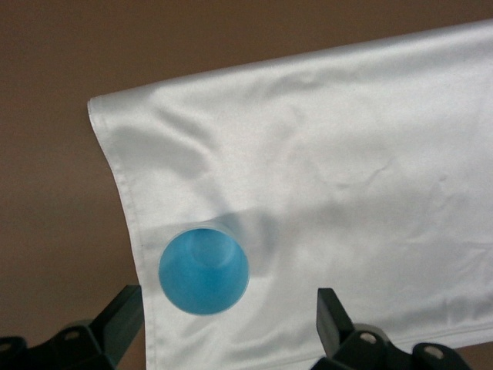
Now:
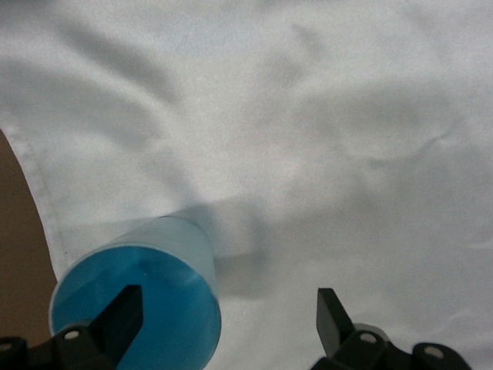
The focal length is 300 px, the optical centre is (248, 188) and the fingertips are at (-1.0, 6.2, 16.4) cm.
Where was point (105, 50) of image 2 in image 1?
[178, 120]
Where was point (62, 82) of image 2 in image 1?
[151, 139]
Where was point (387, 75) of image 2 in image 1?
[346, 131]
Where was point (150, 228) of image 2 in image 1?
[197, 228]
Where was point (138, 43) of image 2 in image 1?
[195, 116]
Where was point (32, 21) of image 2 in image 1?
[139, 106]
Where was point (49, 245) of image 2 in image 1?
[132, 240]
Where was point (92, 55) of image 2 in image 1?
[170, 124]
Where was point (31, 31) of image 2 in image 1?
[139, 111]
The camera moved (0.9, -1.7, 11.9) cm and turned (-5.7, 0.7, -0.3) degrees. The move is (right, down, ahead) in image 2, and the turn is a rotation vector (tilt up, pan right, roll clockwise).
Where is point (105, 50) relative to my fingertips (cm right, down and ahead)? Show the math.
Same point in image 1: (178, 120)
Lens distortion: small
Corrected for the turn = (178, 120) rotated by (5.7, -0.7, 0.3) degrees = (173, 87)
Shift in x = 173 - 105 = 68 px
Pixels from centre = 173 - 248 = -75 px
Depth = (focal length × move right - pixels from centre × move ahead) / shift = (300 × 0.9 - (-75) × 11.9) / 68 = (270 - (-892.5)) / 68 = 1162.5 / 68 = 17.1 cm
Right of the camera ≈ -8.3 cm
Down from the camera ≈ -8.0 cm
From the fingertips = (right, down, depth) - fingertips = (-8.3, -8.0, 17.1) - (-1.0, 6.2, 16.4) = (-7.3, -14.2, 0.7) cm
Between the fingers? no
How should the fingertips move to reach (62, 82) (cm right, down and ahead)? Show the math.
Same point in image 1: (151, 139)
Lens distortion: small
Corrected for the turn = (151, 139) rotated by (5.7, -0.7, 0.3) degrees = (145, 107)
Shift in x = 145 - 62 = 83 px
Pixels from centre = 145 - 248 = -103 px
Depth = (focal length × move right - pixels from centre × move ahead) / shift = (300 × 0.9 - (-103) × 11.9) / 83 = (270 - (-1225.7)) / 83 = 1495.7 / 83 = 18.0 cm
Right of the camera ≈ -11.3 cm
Down from the camera ≈ -6.4 cm
From the fingertips = (right, down, depth) - fingertips = (-11.3, -6.4, 18.0) - (-1.0, 6.2, 16.4) = (-10.3, -12.6, 1.6) cm
Between the fingers? no
